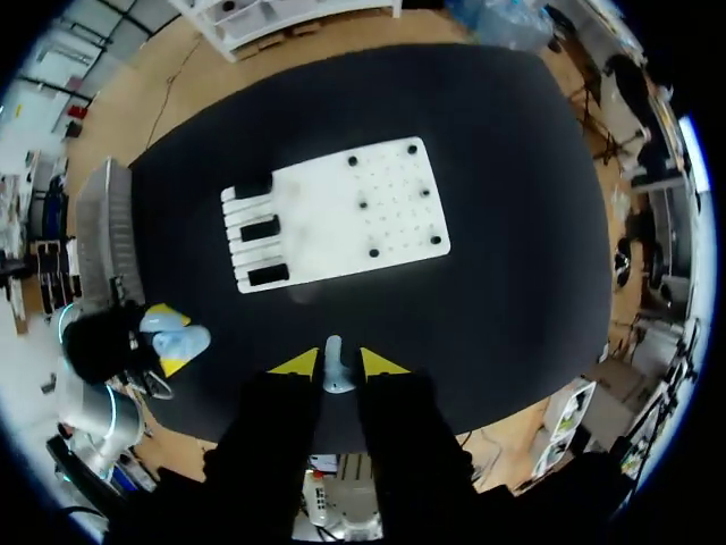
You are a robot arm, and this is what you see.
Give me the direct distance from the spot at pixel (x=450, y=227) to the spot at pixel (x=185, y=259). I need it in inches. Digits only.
16.2
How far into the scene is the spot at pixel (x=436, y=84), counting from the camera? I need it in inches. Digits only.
10.7
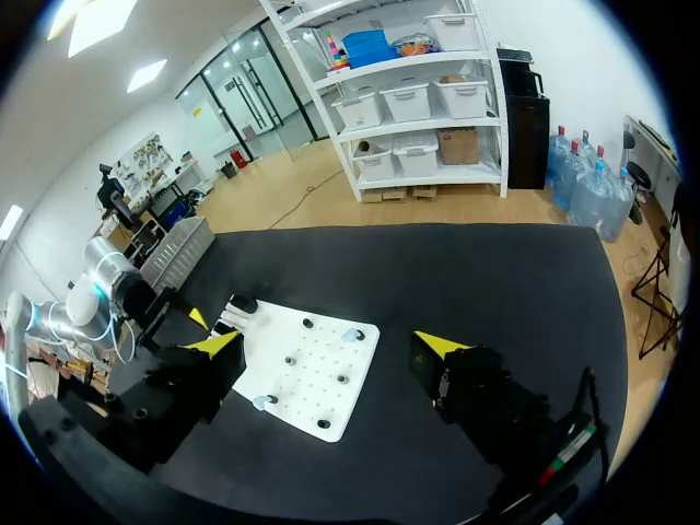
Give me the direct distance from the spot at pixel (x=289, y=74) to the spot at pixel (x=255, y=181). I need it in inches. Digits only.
68.3
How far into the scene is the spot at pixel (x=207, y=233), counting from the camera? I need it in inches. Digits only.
24.8
